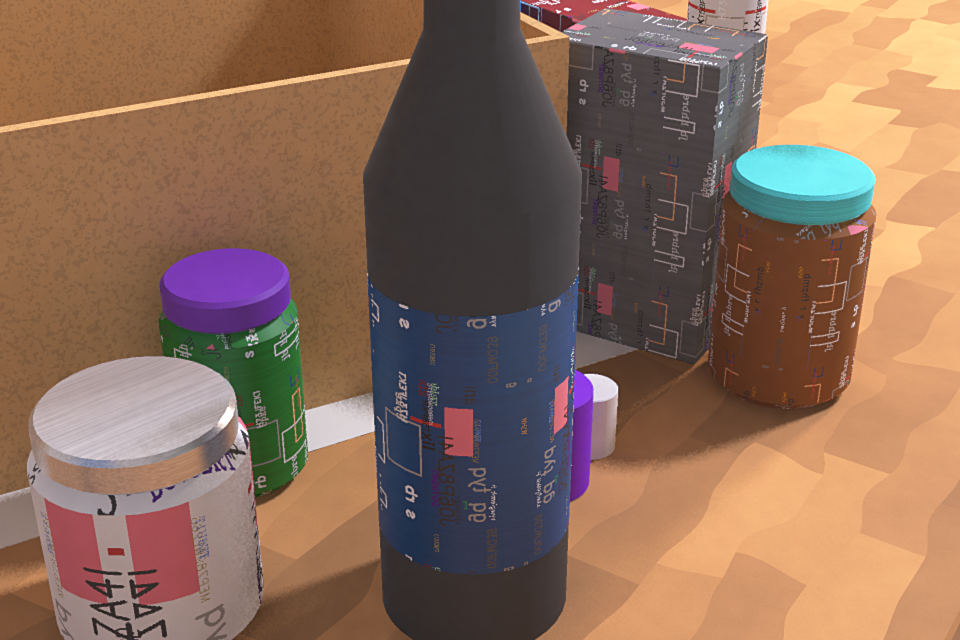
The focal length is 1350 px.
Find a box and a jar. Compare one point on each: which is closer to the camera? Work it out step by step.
Box: at (656, 170), depth ≈ 67.6 cm
Jar: at (246, 346), depth ≈ 56.9 cm
Comparison: 56.9 < 67.6
Closer to the camera: jar
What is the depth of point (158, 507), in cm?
47.7
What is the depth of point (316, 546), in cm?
58.3
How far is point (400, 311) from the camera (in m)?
0.461
